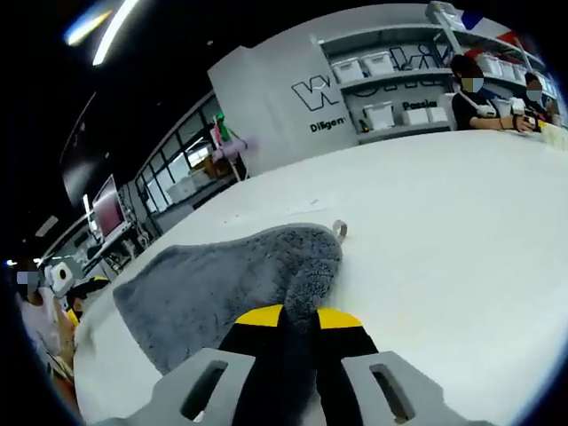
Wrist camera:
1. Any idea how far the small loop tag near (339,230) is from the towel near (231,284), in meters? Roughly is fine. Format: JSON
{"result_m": 0.14}
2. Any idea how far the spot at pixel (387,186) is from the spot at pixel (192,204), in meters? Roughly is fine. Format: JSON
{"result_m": 2.19}
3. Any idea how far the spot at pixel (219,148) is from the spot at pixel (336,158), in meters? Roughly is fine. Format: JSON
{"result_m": 1.83}
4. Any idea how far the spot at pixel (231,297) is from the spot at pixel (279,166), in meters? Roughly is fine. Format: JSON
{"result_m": 2.60}
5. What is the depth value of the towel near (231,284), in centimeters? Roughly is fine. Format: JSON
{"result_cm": 15}
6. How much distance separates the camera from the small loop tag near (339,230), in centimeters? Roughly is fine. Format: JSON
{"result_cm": 22}
